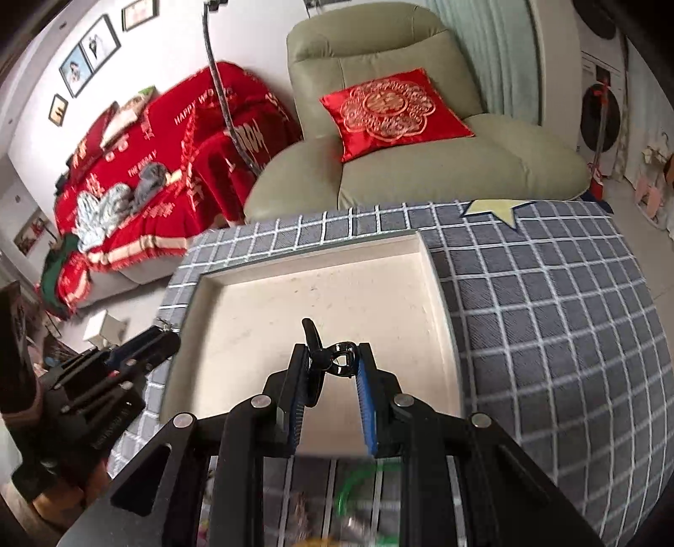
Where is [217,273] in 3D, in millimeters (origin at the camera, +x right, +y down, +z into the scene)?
(-150, -18, 325)

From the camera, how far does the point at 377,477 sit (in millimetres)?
164

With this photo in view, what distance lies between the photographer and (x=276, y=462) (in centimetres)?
19.1

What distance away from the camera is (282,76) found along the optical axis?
1.081m

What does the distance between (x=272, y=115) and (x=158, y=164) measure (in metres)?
0.737

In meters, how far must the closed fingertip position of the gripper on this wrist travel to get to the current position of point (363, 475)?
0.124

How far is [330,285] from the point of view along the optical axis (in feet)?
0.955

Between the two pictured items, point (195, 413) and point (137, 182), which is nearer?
point (195, 413)

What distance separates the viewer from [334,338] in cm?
25.0

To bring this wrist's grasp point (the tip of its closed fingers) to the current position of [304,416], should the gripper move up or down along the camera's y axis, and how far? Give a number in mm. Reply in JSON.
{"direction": "down", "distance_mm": 79}

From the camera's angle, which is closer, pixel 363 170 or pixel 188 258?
pixel 188 258

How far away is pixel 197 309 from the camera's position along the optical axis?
310 mm

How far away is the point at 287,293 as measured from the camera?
30.2 cm

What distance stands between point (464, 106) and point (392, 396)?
113.6cm

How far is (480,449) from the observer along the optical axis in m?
0.049

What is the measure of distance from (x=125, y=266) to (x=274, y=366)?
4.223 ft

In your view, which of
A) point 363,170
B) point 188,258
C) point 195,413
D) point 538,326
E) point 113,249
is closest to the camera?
point 538,326

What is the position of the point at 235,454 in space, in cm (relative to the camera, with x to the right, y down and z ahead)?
(-2.3, 4.0, 4.9)

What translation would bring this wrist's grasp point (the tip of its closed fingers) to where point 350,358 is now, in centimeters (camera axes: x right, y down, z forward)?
(0.8, -0.3, -1.2)

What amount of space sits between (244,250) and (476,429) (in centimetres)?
39.1

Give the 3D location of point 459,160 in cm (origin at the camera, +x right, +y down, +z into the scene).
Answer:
(31.9, -31.2, 52.4)

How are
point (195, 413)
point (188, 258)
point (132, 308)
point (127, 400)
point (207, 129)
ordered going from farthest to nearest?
1. point (132, 308)
2. point (207, 129)
3. point (188, 258)
4. point (195, 413)
5. point (127, 400)

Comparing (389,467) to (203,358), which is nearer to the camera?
(389,467)

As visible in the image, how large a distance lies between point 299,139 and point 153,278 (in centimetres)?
113.0

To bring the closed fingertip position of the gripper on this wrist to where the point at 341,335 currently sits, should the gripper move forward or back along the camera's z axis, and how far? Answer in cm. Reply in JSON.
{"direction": "forward", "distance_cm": 12.0}

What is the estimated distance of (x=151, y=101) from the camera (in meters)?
1.045

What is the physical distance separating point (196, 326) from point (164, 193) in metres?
1.095
